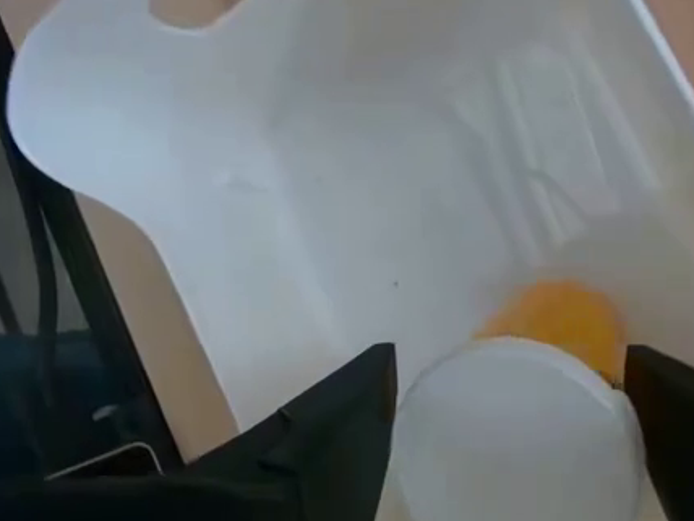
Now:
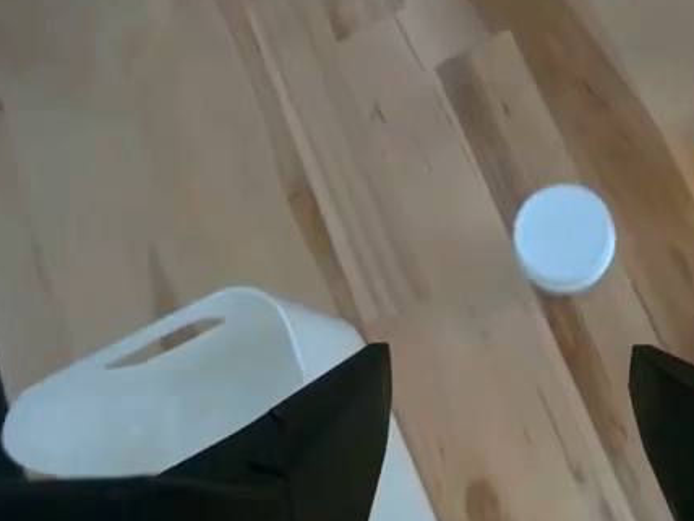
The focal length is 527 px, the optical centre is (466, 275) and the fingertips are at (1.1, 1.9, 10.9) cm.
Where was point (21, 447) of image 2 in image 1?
[41, 147]
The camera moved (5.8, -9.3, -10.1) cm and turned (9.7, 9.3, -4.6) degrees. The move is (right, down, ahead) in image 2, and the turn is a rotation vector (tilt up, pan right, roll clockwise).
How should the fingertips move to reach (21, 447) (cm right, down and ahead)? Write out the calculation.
Same point in image 1: (41, 147)
Lens distortion: small
Corrected for the turn = (41, 147) rotated by (-9.7, -9.3, 4.6) degrees = (-93, 185)
Parallax in y = 185 − 447 = -262 px
Pixels from centre = 185 − 275 = -90 px
Depth = (focal length × move down − pixels from centre × move ahead) ÷ parallax = (527 × (-9.3) − (-90) × (-10.1)) ÷ (-262) = (-4901.1 − 909) ÷ (-262) = -5810.1 ÷ (-262) = 22.2 cm
Right of the camera ≈ -19.0 cm
Down from the camera ≈ 7.3 cm
From the fingertips = (right, down, depth) − fingertips = (-19.0, 7.3, 22.2) − (1.1, 1.9, 10.9) = (-20.1, 5.4, 11.3) cm
Between the fingers? no
